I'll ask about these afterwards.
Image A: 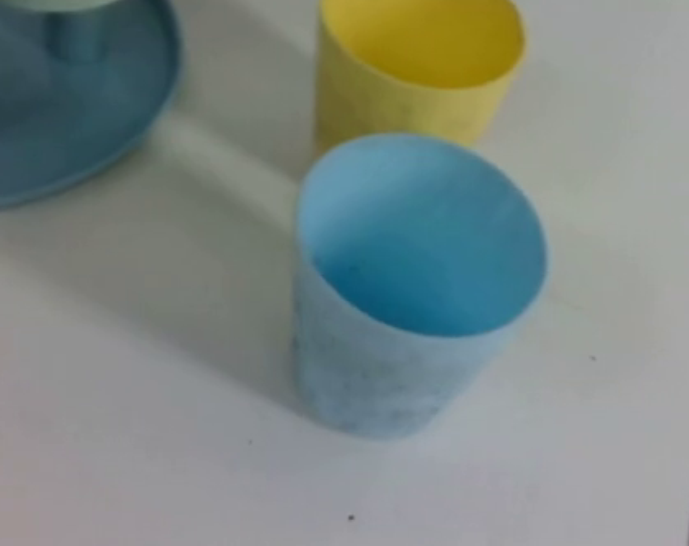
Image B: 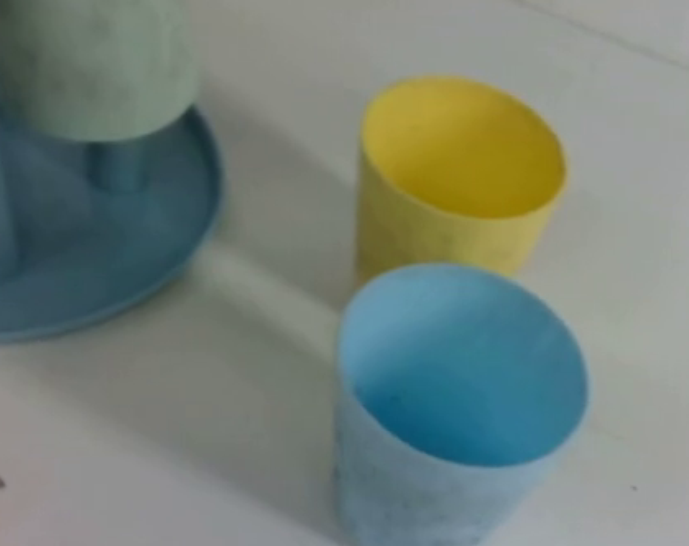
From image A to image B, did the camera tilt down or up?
up

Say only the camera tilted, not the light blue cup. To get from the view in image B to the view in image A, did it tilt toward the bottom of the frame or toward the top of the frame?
toward the bottom of the frame

